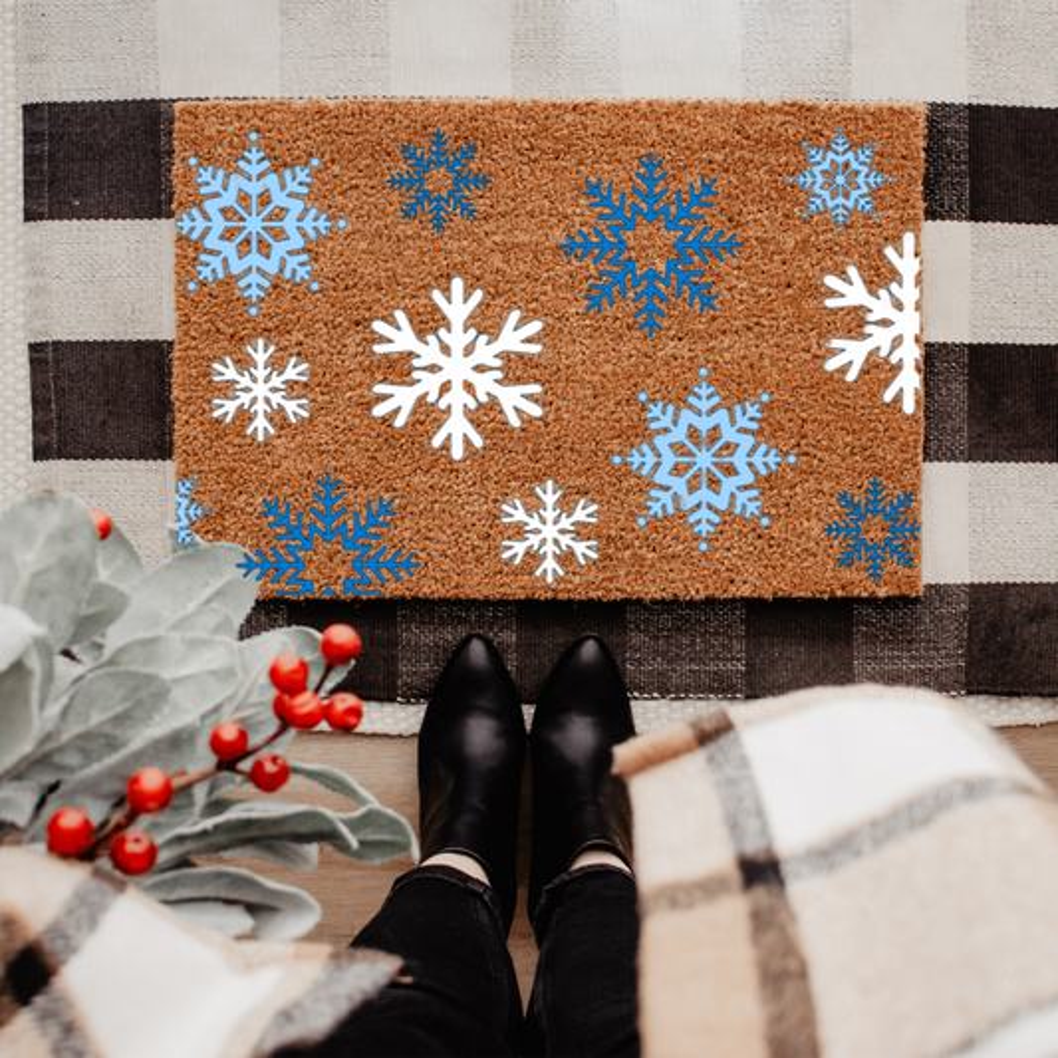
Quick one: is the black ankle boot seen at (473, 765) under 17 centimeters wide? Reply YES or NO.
YES
